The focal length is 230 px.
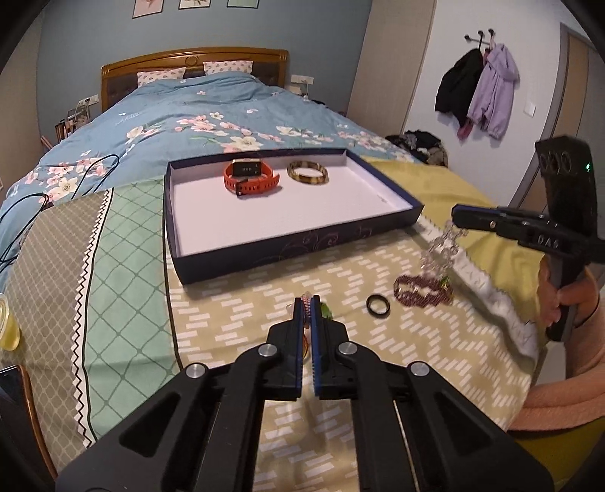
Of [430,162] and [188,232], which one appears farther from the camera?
[430,162]

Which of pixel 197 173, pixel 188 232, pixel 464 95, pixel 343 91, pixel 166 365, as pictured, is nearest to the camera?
pixel 166 365

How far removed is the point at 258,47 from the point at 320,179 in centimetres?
223.0

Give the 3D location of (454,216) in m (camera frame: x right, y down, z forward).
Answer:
(0.137, -0.025, 0.181)

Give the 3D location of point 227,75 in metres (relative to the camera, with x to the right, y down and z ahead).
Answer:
(-0.628, -1.369, 1.449)

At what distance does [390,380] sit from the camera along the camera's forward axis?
0.222ft

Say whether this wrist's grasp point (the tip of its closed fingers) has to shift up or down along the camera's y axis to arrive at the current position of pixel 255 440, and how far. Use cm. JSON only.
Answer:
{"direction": "down", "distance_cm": 2.0}

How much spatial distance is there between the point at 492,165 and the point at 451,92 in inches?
23.63

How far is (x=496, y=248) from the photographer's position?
29.7 cm

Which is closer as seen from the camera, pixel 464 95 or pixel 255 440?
pixel 255 440

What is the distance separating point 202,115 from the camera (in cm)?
72.4

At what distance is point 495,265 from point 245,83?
189.6cm

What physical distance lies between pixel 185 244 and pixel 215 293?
66 millimetres

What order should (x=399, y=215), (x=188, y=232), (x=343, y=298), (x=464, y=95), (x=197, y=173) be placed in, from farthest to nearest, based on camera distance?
(x=464, y=95), (x=197, y=173), (x=399, y=215), (x=188, y=232), (x=343, y=298)

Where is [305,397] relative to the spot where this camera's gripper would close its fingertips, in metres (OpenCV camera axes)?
(0.000, 0.063, -0.004)

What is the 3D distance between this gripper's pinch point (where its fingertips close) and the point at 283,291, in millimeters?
60

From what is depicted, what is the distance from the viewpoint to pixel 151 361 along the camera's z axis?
0.384ft

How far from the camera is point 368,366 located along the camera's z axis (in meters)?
0.07

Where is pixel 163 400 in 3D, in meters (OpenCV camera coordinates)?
(-0.044, 0.048, 0.049)

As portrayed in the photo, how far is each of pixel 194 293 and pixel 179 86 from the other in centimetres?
188.7

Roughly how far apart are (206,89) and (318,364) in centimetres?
187.1

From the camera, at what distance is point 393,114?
6.183 feet

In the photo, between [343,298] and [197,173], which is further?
[197,173]

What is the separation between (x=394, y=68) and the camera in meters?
1.67

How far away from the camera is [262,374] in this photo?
70 mm

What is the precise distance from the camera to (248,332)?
0.15 m

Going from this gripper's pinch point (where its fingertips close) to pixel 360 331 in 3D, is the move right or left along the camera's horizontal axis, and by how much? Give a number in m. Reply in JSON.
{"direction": "right", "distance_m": 0.043}
